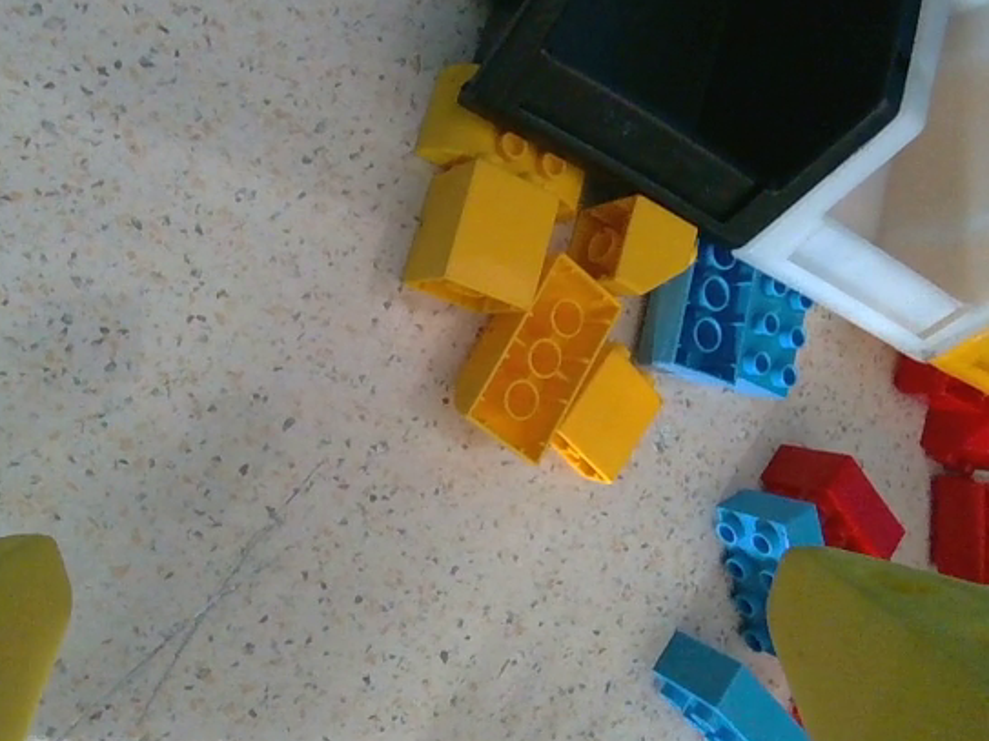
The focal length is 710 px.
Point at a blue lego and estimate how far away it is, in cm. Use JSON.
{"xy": [716, 692], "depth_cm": 24.9}
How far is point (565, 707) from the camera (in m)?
0.257
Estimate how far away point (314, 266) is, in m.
0.222
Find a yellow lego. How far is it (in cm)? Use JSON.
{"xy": [525, 370], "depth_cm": 22.9}
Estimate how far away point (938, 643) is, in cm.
6.5
